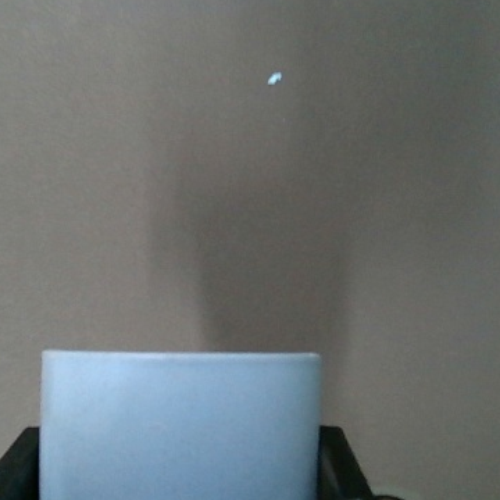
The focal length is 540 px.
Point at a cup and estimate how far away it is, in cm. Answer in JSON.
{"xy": [181, 456], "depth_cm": 12.1}
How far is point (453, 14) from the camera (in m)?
0.271
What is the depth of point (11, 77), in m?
0.264
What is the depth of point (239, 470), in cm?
12.4
